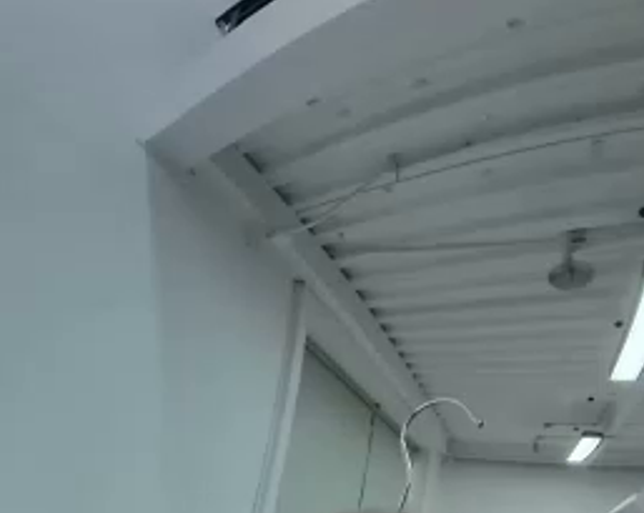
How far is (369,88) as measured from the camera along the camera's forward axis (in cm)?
165.5

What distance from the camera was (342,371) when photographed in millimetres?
2997

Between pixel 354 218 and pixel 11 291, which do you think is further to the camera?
pixel 354 218

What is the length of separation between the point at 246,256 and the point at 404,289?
123.0cm

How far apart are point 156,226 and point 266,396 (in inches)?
37.41

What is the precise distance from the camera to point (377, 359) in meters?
3.011

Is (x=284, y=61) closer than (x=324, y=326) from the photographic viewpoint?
Yes

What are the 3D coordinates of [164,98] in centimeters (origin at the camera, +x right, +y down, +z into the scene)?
(-58.8, -68.6, 152.4)

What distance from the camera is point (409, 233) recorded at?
226.5 cm

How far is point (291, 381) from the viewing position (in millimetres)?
1918

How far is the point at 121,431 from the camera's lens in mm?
969

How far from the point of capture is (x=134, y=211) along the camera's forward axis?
4.182ft

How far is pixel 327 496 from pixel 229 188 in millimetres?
2230

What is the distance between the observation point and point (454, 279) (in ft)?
8.267

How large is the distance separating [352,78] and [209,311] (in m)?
0.977

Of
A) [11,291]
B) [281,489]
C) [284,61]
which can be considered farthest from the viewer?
[281,489]

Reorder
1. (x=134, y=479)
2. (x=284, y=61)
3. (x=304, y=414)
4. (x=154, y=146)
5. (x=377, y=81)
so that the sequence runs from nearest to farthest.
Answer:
(x=134, y=479) < (x=284, y=61) < (x=154, y=146) < (x=377, y=81) < (x=304, y=414)

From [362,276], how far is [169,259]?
4.893 ft

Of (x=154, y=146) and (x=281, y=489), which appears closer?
(x=154, y=146)

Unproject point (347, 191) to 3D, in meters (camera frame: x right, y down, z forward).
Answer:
(0.128, -0.323, 2.072)

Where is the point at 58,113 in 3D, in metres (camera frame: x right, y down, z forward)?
(-0.806, -0.546, 1.101)

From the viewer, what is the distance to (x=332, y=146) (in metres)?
1.852

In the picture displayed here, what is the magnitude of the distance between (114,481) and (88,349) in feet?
1.445
